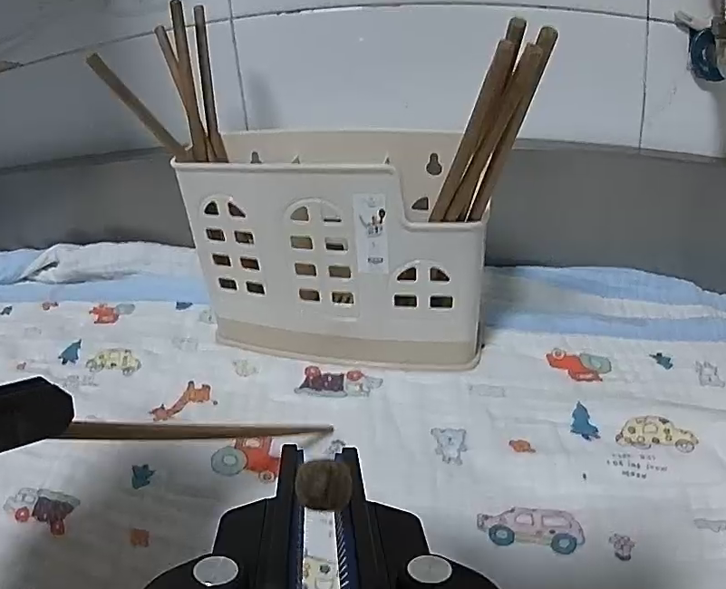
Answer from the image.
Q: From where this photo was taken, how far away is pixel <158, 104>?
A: roughly 45.7 centimeters
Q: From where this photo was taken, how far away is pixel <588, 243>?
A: roughly 43.7 centimeters
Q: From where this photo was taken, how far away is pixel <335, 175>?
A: roughly 30.4 centimeters
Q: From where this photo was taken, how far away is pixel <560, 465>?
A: roughly 29.1 centimeters
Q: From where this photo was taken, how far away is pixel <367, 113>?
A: roughly 43.9 centimeters
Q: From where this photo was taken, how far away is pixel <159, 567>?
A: roughly 24.5 centimeters
